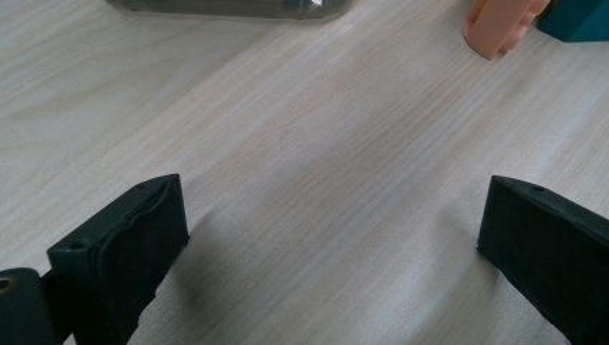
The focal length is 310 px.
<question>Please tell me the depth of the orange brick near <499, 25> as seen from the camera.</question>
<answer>0.123 m</answer>
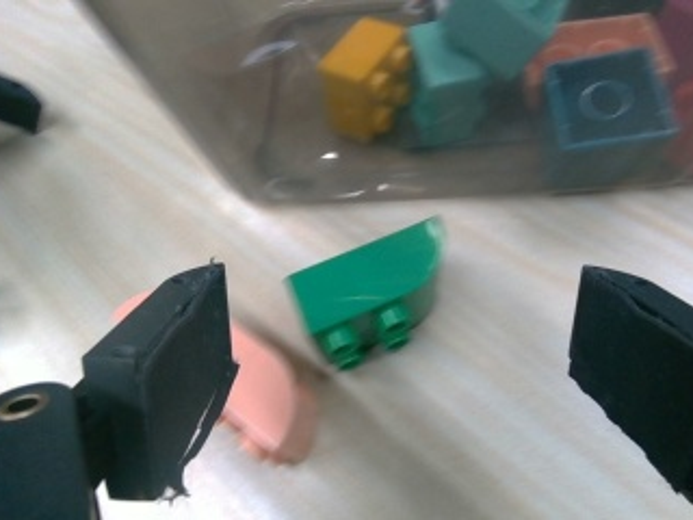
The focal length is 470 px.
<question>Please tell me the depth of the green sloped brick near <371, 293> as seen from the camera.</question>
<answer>0.131 m</answer>
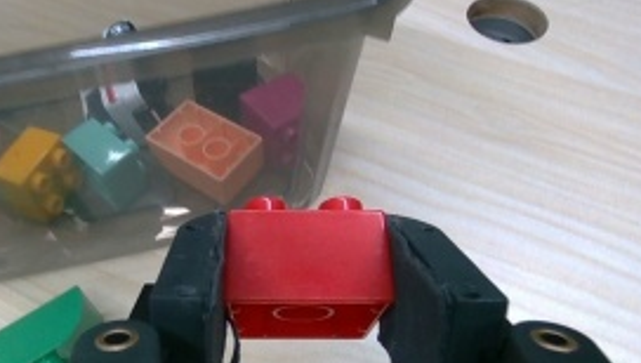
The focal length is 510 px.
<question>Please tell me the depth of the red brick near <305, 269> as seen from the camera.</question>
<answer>0.096 m</answer>
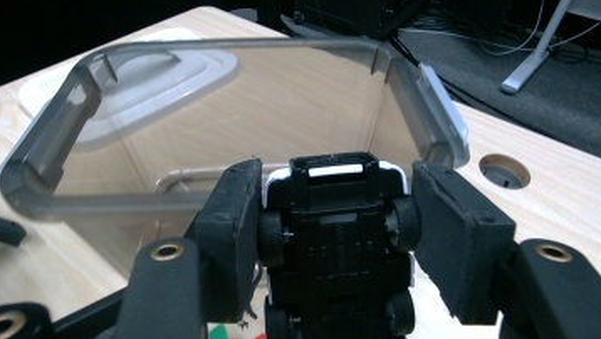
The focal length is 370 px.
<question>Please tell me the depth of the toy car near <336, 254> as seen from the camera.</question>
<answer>0.096 m</answer>
